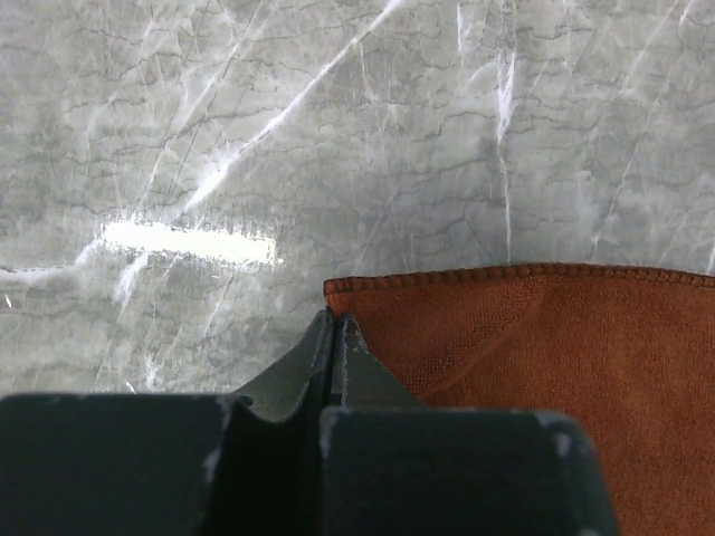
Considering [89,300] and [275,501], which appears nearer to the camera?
[275,501]

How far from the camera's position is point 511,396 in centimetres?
16.0

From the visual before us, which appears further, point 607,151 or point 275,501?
point 607,151

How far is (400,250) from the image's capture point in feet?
0.509

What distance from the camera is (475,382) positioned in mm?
158

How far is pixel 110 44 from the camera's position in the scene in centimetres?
14.2

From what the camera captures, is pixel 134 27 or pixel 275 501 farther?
pixel 134 27

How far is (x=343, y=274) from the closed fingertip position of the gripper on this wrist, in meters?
0.017

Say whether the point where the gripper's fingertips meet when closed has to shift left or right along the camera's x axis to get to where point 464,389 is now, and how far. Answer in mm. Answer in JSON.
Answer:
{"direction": "right", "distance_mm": 45}

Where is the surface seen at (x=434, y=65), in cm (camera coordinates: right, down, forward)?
(2.7, -7.2, 15.3)

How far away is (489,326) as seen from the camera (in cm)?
15.6

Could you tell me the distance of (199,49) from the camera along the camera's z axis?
0.474ft

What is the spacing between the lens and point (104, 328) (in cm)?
14.7

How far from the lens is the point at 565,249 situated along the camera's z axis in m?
0.161

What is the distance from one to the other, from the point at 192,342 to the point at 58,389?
1.86 inches

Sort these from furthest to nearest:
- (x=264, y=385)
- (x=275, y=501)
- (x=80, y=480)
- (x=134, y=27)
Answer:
(x=134, y=27) > (x=264, y=385) > (x=275, y=501) > (x=80, y=480)

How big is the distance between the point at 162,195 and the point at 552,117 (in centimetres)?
14.0

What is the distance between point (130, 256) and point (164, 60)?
0.066 m

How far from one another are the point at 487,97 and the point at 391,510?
155 millimetres

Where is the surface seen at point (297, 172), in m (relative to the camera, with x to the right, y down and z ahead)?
(-0.020, -0.034, 0.150)

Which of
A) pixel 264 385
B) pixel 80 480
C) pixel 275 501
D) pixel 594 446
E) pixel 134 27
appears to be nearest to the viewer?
pixel 80 480

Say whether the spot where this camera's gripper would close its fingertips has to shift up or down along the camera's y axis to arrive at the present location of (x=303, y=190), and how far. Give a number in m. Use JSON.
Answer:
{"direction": "up", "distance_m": 0.045}

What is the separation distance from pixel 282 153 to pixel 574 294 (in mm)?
116

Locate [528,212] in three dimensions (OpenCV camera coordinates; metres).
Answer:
(0.063, -0.021, 0.159)

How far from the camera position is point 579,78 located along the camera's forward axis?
6.23 inches

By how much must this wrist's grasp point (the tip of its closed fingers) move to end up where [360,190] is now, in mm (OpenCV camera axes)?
(7, -46, 3)

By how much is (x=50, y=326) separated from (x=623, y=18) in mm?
230
